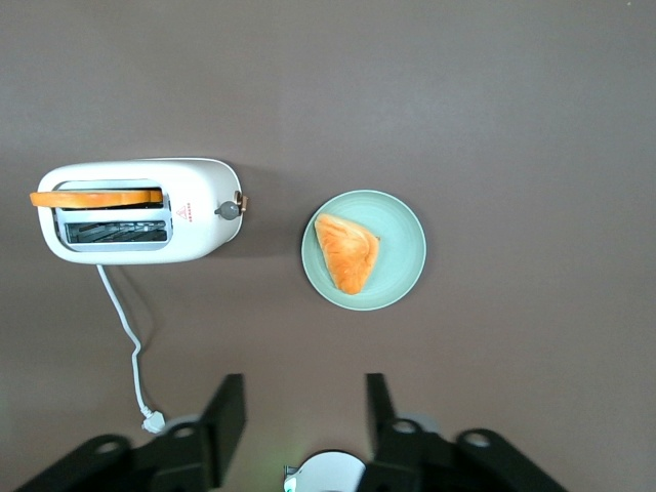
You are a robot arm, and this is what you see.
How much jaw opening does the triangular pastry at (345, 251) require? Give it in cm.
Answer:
About 9.6 cm.
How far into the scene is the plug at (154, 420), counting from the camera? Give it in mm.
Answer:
About 717 mm.
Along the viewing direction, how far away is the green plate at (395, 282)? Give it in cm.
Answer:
About 65.6 cm.
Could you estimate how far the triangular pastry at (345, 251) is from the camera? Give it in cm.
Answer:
About 60.7 cm.
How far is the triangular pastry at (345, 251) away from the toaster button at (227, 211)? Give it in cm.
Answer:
About 19.3 cm.
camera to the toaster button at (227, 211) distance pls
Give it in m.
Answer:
About 0.505 m.
